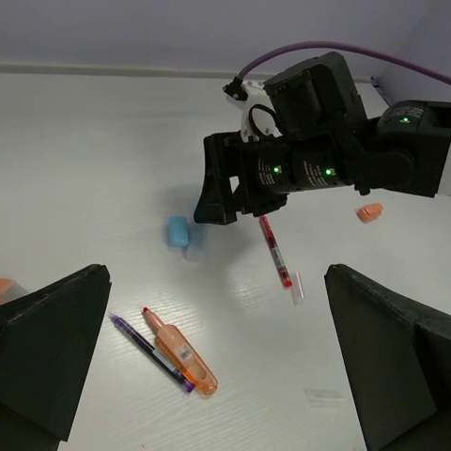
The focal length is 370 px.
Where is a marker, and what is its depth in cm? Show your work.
Position in the image: (139, 340)
Edges: (110, 313), (192, 389)
Size in the image = √((192 - 110)² + (389 - 313)²) = 112 px
Real size ≈ 11.9 cm
Depth = focal length × real size / size in the image = 370 × 11.9 / 112 = 39.3 cm
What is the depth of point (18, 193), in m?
0.437
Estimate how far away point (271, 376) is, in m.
0.424
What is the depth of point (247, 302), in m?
0.464
